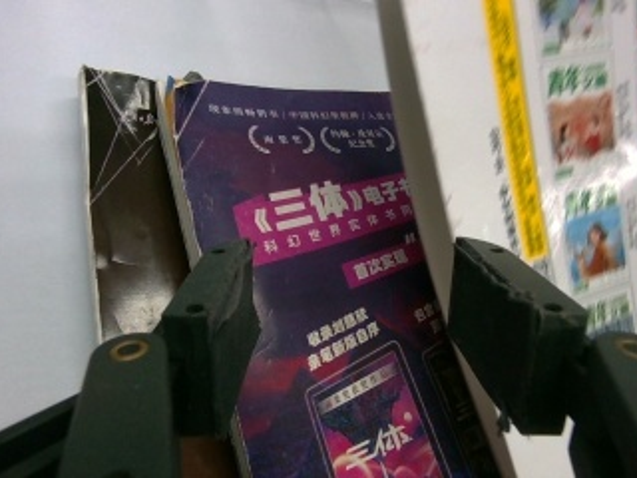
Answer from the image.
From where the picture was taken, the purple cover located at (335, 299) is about 6.2in away.
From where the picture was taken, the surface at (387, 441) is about 5.6in away.
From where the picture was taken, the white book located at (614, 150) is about 6.5in away.
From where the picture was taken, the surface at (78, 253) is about 5.9in away.
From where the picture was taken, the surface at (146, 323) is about 5.6in away.
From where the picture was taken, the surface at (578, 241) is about 6.5in away.
